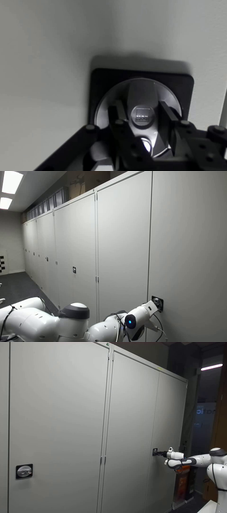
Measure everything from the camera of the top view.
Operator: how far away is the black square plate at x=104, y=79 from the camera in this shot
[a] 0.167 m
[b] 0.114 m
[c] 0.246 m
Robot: [a]
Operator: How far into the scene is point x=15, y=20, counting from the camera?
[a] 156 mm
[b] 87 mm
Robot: [a]
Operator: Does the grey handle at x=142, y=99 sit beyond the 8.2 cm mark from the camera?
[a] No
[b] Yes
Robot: [b]
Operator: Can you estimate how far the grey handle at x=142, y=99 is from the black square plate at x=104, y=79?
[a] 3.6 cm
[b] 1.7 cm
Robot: [a]
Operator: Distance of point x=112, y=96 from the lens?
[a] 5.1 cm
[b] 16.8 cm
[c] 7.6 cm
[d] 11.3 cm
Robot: [b]
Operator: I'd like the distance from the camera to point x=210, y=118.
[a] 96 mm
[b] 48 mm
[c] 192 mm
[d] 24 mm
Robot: [c]
